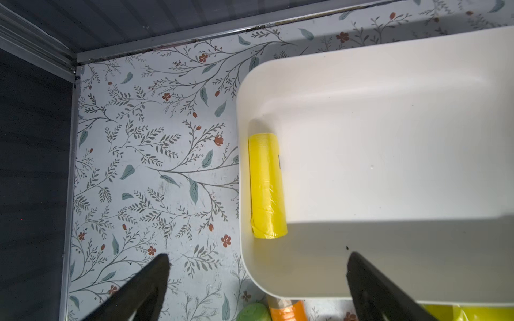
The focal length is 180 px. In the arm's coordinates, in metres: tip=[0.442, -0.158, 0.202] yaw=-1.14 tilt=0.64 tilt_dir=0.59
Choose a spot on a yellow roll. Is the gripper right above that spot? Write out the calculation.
Yellow roll: pixel (268, 212)
Spot straight below the gripper: (270, 221)
Error right in the picture ≈ -0.001 m
Error up in the picture ≈ 0.010 m
Picture right, in the arm's axes = (cos(yaw), sin(yaw)) = (cos(-1.14), sin(-1.14)) = (0.418, -0.909)
Picture up, in the arm's axes = (-sin(yaw), cos(yaw)) = (0.909, 0.418)
Move = error right × picture right + error up × picture up = -0.001 × (0.418, -0.909) + 0.010 × (0.909, 0.418) = (0.009, 0.005) m
Goal = tip + move = (0.442, -0.158) + (0.009, 0.005) = (0.451, -0.153) m
Distance to move = √(0.009² + 0.005²) = 0.010 m
Lined up (within 0.02 m)? 0.010 < 0.02, so yes
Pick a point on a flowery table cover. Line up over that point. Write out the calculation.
Flowery table cover: pixel (156, 199)
Spot straight below the gripper: (270, 221)
Error right in the picture ≈ -0.194 m
Error up in the picture ≈ 0.024 m
Picture right, in the arm's axes = (cos(yaw), sin(yaw)) = (cos(-1.14), sin(-1.14)) = (0.418, -0.909)
Picture up, in the arm's axes = (-sin(yaw), cos(yaw)) = (0.909, 0.418)
Move = error right × picture right + error up × picture up = -0.194 × (0.418, -0.909) + 0.024 × (0.909, 0.418) = (-0.059, 0.186) m
Goal = tip + move = (0.442, -0.158) + (-0.059, 0.186) = (0.383, 0.028) m
Distance to move = √((-0.059)² + 0.186²) = 0.195 m
Lined up before the move (within 0.02 m)? 0.195 ≥ 0.02, so no
